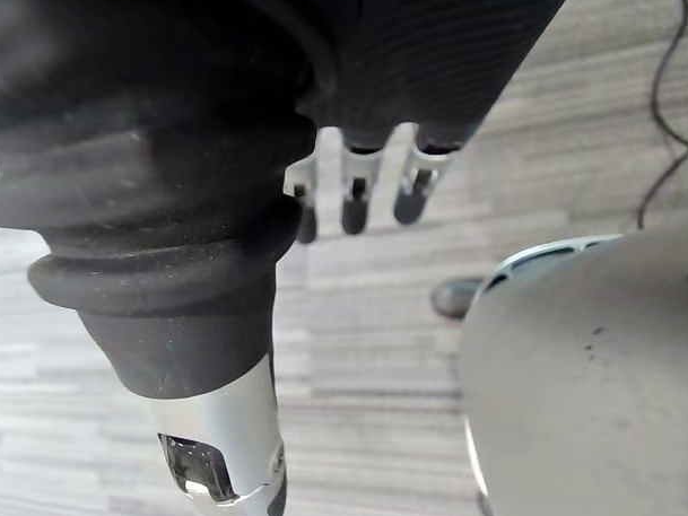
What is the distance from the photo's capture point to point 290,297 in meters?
0.597

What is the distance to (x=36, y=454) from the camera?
0.722m

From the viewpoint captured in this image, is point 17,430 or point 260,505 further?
point 17,430

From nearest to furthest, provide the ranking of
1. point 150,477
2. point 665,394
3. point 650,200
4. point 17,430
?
point 665,394 → point 650,200 → point 150,477 → point 17,430

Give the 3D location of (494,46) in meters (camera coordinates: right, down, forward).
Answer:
(0.030, -0.042, 0.070)

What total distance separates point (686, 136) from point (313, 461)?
73.3cm

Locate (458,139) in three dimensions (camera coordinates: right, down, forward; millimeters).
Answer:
(38, -40, 118)

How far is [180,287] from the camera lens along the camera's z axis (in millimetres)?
54

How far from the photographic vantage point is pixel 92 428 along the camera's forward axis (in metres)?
0.685

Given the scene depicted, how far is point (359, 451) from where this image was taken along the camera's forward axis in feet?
1.727

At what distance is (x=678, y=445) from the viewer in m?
0.089

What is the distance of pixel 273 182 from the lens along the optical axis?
59mm

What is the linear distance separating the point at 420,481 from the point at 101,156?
590 millimetres

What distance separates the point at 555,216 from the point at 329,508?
571 millimetres

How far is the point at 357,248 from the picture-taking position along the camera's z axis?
57.8cm

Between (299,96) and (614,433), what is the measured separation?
12.9 centimetres

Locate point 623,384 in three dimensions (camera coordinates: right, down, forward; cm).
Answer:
(8.6, 3.9, 10.6)

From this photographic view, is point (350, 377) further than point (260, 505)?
Yes

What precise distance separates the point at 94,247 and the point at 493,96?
0.327ft

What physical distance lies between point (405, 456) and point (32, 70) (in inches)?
23.08

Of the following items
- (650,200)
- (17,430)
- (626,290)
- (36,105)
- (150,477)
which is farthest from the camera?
(17,430)

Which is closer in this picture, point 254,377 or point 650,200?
point 254,377

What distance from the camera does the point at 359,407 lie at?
0.536 metres
